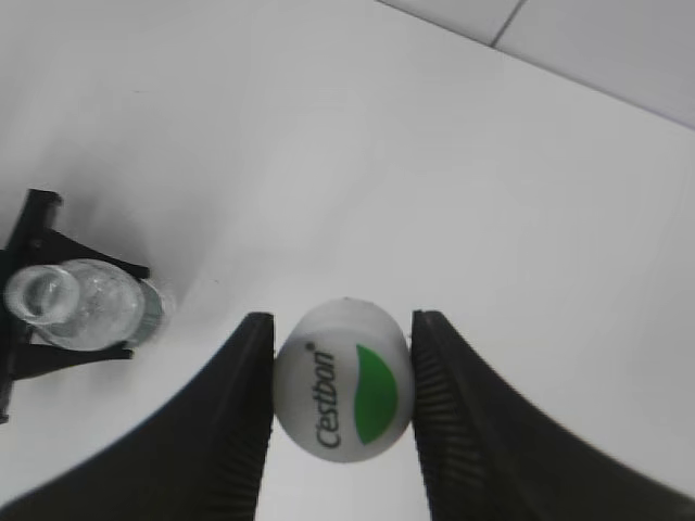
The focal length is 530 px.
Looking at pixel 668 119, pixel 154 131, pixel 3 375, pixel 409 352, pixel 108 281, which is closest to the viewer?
pixel 409 352

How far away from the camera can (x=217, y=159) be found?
47.1 centimetres

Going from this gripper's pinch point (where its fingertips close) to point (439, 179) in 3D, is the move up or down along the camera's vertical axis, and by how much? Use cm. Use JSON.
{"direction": "up", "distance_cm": 8.1}

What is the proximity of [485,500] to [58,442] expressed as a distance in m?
0.442

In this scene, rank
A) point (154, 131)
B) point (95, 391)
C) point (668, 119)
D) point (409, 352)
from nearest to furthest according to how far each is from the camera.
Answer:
point (409, 352)
point (95, 391)
point (154, 131)
point (668, 119)

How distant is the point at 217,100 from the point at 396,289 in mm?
234

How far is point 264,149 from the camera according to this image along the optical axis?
0.476 m

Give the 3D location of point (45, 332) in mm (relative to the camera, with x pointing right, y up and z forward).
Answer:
(-177, -53, 312)

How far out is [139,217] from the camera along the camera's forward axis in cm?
45.4

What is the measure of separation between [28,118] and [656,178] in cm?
56.6

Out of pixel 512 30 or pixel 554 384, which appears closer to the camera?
pixel 554 384

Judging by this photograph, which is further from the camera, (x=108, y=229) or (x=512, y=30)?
(x=512, y=30)

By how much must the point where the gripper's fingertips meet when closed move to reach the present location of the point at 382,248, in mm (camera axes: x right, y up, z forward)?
(30, 19, 346)

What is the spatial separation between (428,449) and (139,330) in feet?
1.052

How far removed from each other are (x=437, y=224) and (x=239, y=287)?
0.181 m

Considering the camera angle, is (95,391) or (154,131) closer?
(95,391)

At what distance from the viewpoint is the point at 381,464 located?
43.2cm

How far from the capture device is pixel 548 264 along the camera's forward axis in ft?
1.563

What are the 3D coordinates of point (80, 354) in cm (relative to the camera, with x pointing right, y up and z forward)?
(-18.5, -7.8, 36.9)

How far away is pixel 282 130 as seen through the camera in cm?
48.1

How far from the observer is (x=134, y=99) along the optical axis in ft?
1.560

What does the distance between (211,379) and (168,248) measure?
0.386m

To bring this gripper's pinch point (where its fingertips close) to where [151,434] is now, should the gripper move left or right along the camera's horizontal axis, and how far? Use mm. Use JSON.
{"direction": "left", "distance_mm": 26}

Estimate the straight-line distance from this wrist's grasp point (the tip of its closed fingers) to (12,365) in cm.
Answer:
32.2

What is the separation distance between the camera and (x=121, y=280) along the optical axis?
0.336 m

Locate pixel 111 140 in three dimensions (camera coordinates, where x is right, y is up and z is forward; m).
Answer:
(-0.207, 0.087, 0.466)

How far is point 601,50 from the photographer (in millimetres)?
490
